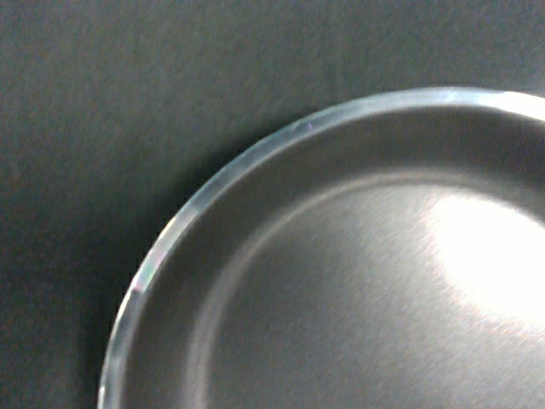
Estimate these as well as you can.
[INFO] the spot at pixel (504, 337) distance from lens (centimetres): 21
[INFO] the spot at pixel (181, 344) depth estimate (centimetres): 20
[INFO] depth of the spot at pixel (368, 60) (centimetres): 21
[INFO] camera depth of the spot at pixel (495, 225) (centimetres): 21
